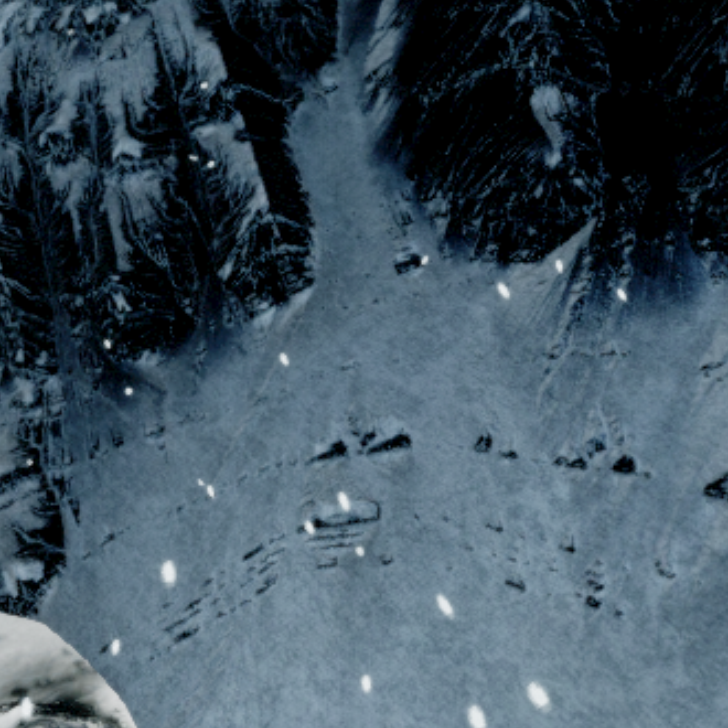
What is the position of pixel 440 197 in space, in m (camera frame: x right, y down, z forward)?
(0.46, -1.02, 4.53)

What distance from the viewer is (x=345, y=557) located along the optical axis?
3.59 meters

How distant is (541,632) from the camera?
316cm

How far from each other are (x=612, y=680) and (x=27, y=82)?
19.6 feet

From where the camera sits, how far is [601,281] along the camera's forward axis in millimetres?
3913

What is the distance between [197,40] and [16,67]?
1710mm

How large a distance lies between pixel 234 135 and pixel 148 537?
283 cm

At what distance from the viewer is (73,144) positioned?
5231 millimetres

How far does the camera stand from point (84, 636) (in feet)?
12.5

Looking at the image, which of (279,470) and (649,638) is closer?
(649,638)

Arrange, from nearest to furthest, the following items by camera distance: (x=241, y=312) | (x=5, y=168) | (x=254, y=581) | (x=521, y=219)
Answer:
(x=254, y=581) < (x=521, y=219) < (x=241, y=312) < (x=5, y=168)

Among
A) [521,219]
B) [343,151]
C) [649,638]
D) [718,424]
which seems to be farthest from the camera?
[343,151]

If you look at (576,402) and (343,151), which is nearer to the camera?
(576,402)

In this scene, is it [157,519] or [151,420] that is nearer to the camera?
[157,519]

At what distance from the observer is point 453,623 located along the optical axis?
10.7 feet

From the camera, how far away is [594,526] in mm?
3336

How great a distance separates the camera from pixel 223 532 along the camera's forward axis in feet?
12.7

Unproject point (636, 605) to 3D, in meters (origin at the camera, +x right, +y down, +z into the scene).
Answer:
(1.18, 1.07, 3.10)

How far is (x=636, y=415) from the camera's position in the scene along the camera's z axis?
353 centimetres

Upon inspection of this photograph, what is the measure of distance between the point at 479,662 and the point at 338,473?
3.98ft

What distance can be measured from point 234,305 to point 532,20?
2.45 m

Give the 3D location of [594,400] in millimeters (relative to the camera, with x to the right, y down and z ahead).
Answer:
(1156, 198, 3645)

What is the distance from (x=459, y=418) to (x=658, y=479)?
3.31 feet
